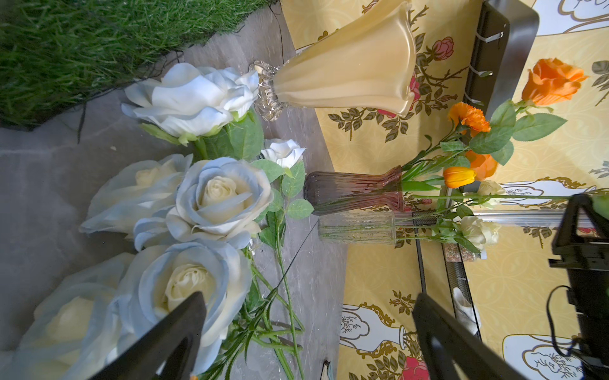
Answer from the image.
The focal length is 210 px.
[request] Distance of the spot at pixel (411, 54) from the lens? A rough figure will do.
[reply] Roughly 9 in
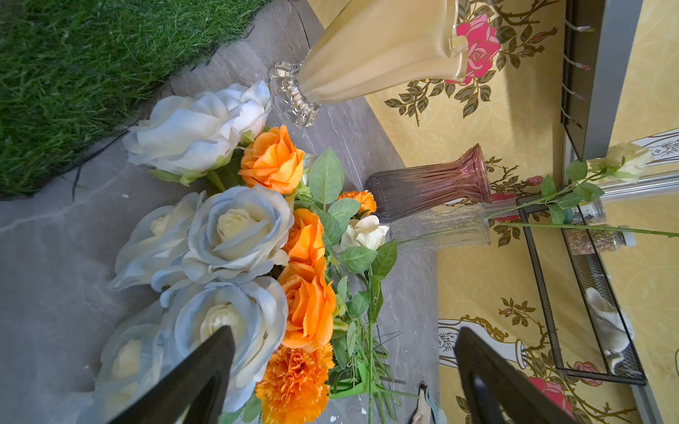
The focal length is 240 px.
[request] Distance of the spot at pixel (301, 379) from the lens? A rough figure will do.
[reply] Roughly 8 in
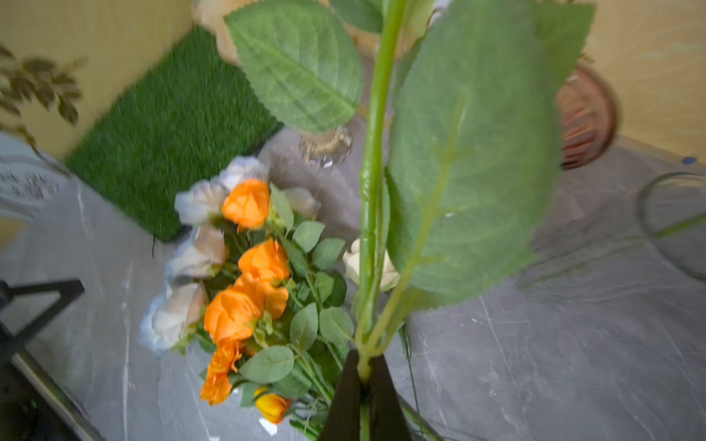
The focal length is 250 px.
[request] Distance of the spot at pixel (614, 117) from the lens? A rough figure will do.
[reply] Roughly 7 in
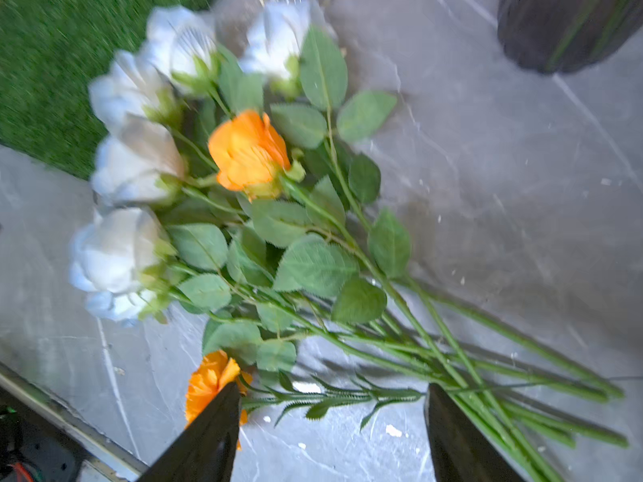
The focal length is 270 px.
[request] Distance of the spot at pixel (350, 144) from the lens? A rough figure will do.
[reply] Roughly 10 in
